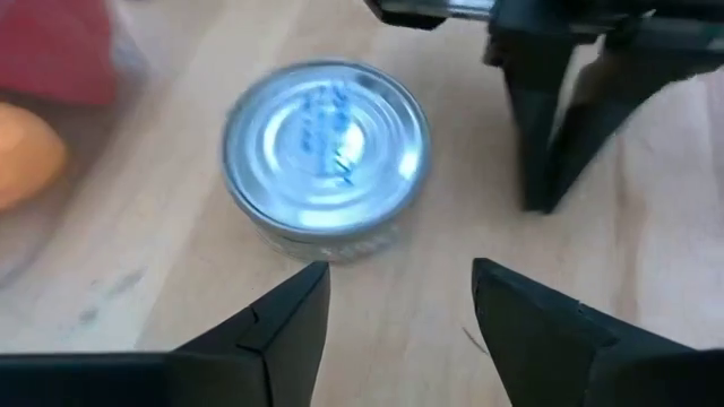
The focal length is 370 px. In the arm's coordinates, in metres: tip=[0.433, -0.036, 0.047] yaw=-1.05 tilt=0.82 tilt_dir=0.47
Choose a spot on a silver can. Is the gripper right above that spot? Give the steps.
Silver can: at (325, 153)
Going straight down, the gripper lands at: (384, 303)
Error right in the picture ≈ -0.025 m
Error up in the picture ≈ 0.047 m
Picture right, in the arm's axes = (cos(yaw), sin(yaw)) = (cos(-1.05), sin(-1.05)) = (0.498, -0.867)
Picture up, in the arm's axes = (-sin(yaw), cos(yaw)) = (0.867, 0.498)
Move = error right · picture right + error up · picture up = -0.025 · (0.498, -0.867) + 0.047 · (0.867, 0.498) = (0.028, 0.045) m
New position = tip + move = (0.433, -0.036) + (0.028, 0.045) = (0.461, 0.009) m
Distance to move = √(0.028² + 0.045²) = 0.053 m
Lined up (within 0.02 m)? 0.053 ≥ 0.02, so no
